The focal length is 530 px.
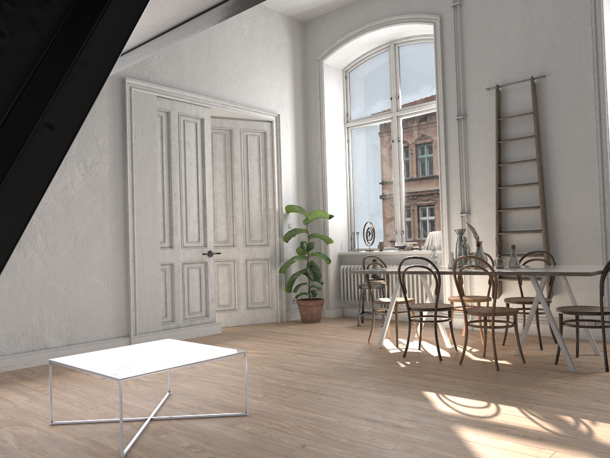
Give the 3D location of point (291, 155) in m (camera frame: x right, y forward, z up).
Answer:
(-0.20, 7.69, 1.14)

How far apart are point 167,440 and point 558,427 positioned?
2.13m

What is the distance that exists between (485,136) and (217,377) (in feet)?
13.3

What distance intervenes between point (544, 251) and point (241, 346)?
10.8ft

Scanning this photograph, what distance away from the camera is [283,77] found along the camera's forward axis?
763 cm

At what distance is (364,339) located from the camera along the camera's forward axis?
5.83 metres

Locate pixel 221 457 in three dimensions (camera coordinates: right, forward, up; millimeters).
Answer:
(-414, 2610, -1106)

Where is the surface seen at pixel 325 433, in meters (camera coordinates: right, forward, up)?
(0.11, 2.91, -1.10)

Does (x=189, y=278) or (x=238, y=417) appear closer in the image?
(x=238, y=417)

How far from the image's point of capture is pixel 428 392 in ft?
11.9

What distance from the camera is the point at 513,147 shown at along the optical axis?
232 inches

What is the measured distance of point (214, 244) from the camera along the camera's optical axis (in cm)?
704

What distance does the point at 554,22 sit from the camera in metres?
5.62

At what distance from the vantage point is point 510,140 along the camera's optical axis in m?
5.83

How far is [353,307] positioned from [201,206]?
272 centimetres

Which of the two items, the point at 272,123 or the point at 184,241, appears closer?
the point at 184,241

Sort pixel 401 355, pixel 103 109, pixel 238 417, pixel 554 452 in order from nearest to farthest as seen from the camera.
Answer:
pixel 554 452
pixel 238 417
pixel 401 355
pixel 103 109

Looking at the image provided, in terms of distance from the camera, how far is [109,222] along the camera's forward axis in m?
5.55

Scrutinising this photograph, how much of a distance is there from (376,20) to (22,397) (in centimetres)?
603

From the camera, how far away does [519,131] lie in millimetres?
5859

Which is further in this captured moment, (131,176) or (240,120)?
(240,120)

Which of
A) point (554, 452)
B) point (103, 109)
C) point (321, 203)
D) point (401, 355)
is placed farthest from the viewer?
point (321, 203)

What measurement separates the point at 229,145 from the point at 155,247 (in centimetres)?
194
